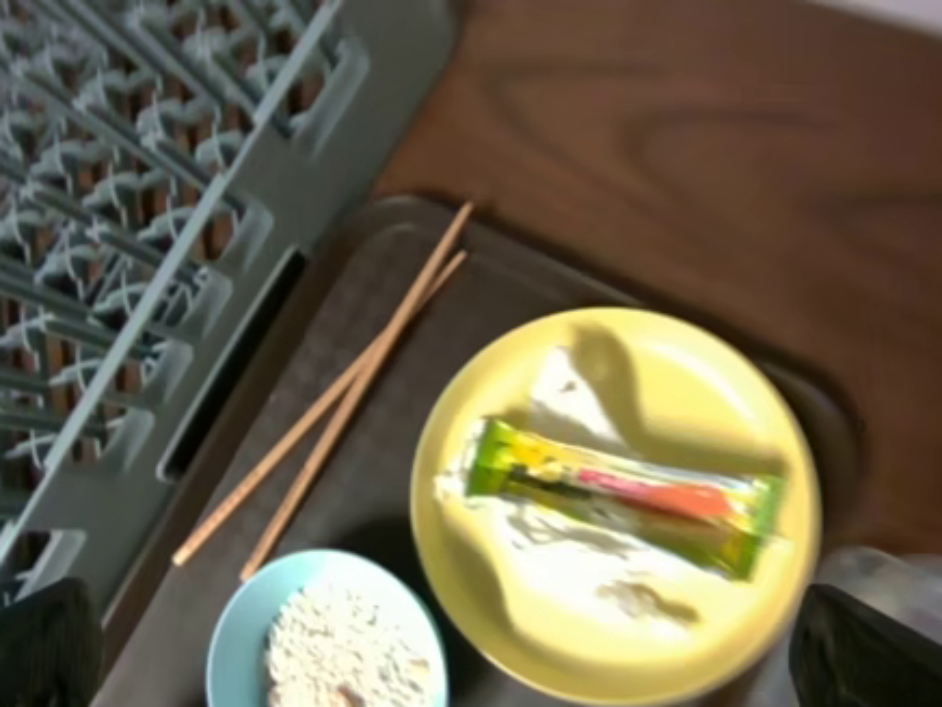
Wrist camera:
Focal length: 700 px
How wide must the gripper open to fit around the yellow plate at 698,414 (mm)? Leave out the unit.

185

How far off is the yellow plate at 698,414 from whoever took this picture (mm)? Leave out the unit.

337

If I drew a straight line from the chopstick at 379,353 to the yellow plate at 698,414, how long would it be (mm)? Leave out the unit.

164

